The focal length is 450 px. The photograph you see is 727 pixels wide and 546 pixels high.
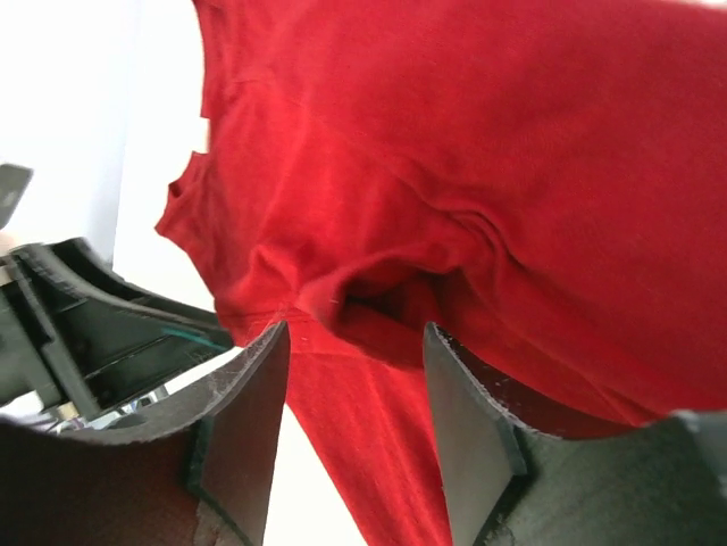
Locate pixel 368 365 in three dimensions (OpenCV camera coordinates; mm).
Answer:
(3, 44, 212)

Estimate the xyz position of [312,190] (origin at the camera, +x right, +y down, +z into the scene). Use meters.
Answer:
(-0.024, -0.041, 0.216)

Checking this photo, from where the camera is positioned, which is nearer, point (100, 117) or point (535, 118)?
point (535, 118)

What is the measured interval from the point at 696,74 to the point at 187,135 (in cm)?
33.3

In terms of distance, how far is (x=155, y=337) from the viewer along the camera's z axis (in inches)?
10.07

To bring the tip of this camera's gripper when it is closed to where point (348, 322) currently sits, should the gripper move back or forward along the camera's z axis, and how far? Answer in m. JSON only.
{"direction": "forward", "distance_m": 0.029}

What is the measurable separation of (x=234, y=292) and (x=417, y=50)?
18.0 cm

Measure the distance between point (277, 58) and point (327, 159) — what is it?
0.07m

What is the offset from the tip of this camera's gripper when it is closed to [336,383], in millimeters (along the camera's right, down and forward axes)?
(-11, 37, 84)

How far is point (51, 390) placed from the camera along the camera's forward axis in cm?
23.5

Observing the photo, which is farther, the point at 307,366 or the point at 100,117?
the point at 100,117

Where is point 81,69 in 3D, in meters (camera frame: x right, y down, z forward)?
(-0.283, -0.206, 0.443)

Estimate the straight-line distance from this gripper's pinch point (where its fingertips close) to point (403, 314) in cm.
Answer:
4.1

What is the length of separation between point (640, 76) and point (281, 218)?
0.557 ft

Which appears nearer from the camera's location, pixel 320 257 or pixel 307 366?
pixel 320 257

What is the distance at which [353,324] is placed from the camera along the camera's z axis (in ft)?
0.59

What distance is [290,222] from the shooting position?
0.23 meters

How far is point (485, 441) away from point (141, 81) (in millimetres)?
463

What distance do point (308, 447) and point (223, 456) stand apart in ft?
0.67

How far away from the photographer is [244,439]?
0.09 metres

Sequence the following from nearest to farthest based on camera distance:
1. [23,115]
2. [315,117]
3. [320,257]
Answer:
[315,117], [320,257], [23,115]

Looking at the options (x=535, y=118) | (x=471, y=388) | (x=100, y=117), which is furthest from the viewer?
(x=100, y=117)

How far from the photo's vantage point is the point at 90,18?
0.42 metres

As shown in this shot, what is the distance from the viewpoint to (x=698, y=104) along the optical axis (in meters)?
0.11

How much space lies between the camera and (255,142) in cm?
25.7

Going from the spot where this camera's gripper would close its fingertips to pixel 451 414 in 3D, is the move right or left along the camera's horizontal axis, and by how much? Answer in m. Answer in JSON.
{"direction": "right", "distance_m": 0.023}

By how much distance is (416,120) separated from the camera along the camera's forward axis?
0.17 m
